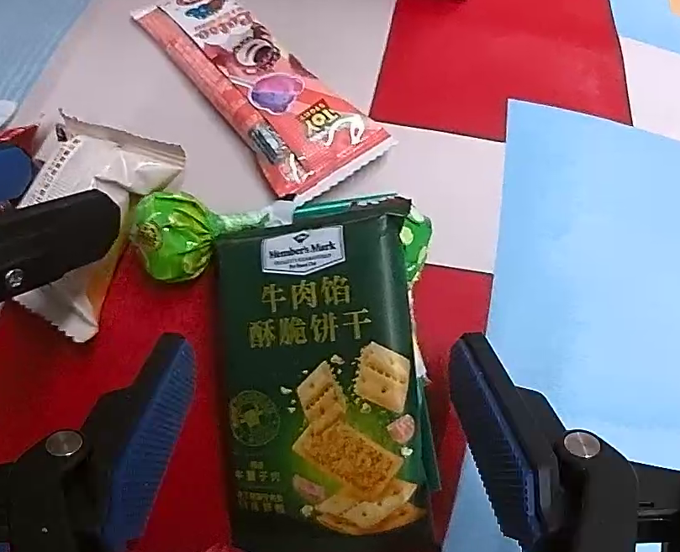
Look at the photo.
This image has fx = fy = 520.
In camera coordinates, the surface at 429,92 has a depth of 6.7 inches.
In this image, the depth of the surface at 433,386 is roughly 5.3 inches.
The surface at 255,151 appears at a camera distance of 6.5 inches.
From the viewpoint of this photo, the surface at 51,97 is 7.1 inches away.
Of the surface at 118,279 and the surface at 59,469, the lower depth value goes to the surface at 59,469.
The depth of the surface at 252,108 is 6.2 inches.
